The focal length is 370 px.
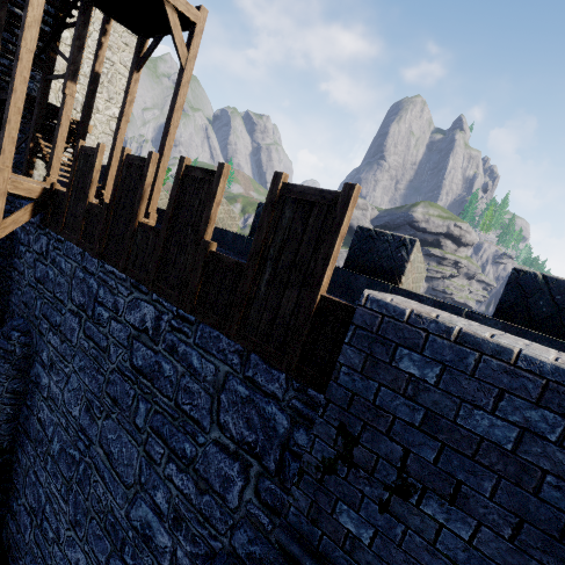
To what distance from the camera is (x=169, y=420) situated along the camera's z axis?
550 centimetres

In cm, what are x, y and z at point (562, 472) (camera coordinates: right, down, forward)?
(178, 122, 249)

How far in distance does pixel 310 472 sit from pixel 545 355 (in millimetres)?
2195

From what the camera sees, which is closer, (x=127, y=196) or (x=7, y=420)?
(x=127, y=196)

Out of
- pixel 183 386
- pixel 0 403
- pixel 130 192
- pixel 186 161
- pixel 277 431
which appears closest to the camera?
pixel 277 431

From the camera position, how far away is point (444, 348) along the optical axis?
9.73 feet

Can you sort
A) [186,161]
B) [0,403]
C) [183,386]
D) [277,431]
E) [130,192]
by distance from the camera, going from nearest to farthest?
[277,431], [183,386], [186,161], [130,192], [0,403]

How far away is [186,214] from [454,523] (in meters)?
4.91

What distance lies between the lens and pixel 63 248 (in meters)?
8.28

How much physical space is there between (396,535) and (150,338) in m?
4.46

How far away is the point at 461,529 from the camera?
2.76m

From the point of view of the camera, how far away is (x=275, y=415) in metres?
4.39

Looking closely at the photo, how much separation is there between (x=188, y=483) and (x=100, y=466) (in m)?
2.50

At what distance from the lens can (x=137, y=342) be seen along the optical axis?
6.20m

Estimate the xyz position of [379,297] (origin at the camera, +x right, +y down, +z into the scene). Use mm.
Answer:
(844, 136, 3340)

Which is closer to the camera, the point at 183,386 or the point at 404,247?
the point at 183,386

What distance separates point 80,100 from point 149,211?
1097 cm

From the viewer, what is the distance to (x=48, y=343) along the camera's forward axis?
8.31 m

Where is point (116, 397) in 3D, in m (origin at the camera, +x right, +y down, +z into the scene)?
(-3.00, 2.07, 6.42)

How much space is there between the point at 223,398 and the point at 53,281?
19.8ft

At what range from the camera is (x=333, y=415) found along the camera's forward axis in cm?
345

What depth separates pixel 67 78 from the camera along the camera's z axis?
1089cm

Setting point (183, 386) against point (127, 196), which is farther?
point (127, 196)
